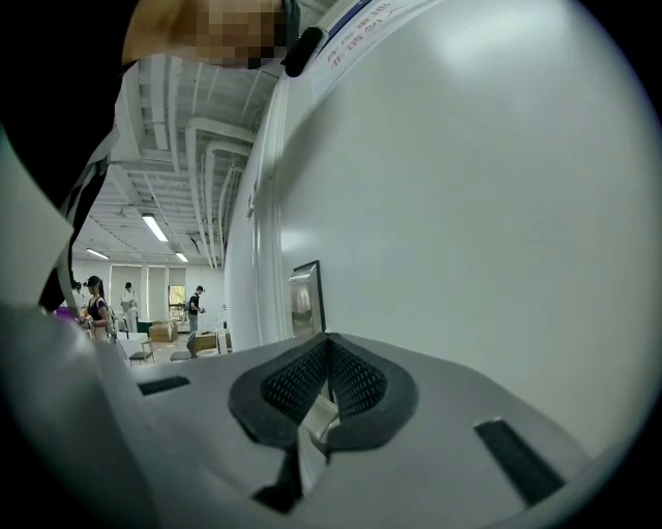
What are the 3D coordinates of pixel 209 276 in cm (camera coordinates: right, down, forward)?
(-418.6, 52.7, 454.6)

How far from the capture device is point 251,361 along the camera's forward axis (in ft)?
0.208

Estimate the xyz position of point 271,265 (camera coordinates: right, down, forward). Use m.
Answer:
(-0.123, 0.008, 0.307)

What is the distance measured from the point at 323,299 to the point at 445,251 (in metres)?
0.133

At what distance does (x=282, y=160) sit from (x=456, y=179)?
1.196 feet

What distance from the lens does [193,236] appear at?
2.831m

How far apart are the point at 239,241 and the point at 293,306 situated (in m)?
0.934

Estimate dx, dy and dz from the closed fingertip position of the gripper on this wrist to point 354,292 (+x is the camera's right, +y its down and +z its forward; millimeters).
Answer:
(28, -24, 33)

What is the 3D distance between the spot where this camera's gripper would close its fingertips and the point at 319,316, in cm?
6.9

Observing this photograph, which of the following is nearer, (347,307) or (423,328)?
(423,328)

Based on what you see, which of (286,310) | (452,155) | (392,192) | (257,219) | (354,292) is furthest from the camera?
(257,219)

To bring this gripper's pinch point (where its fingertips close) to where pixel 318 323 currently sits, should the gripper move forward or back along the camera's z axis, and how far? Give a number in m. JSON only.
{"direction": "forward", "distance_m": 0.067}

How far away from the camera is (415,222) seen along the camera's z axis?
0.096m

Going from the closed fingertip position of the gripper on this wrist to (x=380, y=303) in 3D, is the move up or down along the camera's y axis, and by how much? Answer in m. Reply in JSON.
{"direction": "up", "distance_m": 0.020}

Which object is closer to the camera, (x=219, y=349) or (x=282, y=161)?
(x=282, y=161)

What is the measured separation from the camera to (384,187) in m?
0.115

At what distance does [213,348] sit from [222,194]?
9.336 ft

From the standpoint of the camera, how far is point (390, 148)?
108 millimetres

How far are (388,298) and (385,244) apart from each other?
41 mm

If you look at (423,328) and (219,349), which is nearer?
(423,328)

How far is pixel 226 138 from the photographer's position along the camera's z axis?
0.891 metres

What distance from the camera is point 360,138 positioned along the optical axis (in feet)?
0.439

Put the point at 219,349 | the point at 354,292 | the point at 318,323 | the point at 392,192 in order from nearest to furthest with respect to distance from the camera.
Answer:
1. the point at 392,192
2. the point at 354,292
3. the point at 318,323
4. the point at 219,349

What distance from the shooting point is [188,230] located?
2620mm

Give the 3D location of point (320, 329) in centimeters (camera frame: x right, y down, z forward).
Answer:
(-1.3, 7.9, 17.1)

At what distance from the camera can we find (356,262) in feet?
0.455

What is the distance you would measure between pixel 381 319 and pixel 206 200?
2162 mm
